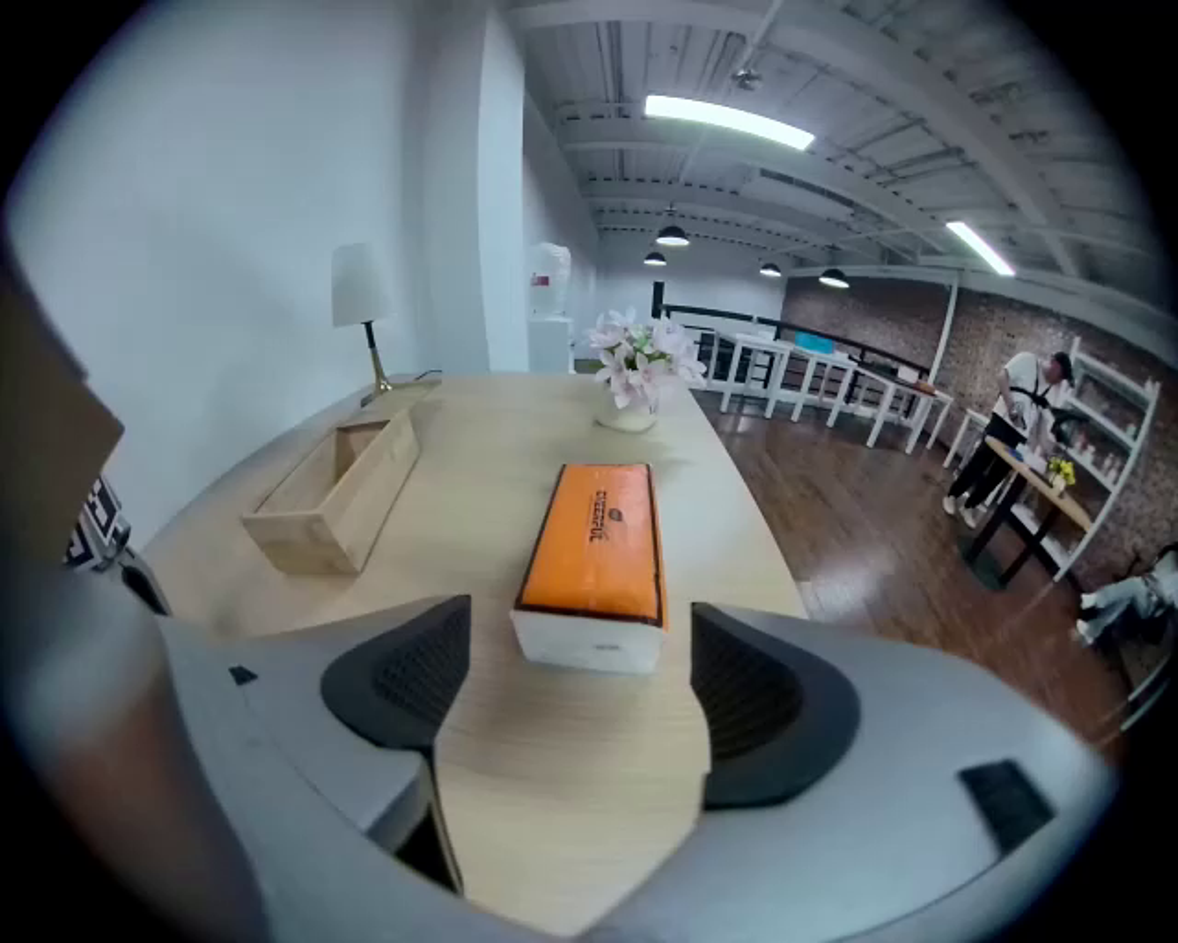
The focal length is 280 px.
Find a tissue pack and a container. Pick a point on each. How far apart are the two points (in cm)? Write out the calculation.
Tissue pack: pixel (593, 558), depth ≈ 16.3 cm
Container: pixel (334, 492), depth ≈ 19.2 cm
Offset in the image plane ≈ 22.7 cm
Depth offset = 19.2 - 16.3 = 2.9 cm
Distance = √(offset in the image plane² + depth offset²) = √(22.7² + 2.9²) = 22.9 cm
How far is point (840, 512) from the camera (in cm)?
131.9
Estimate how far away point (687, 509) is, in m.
0.301
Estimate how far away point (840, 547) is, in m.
1.102
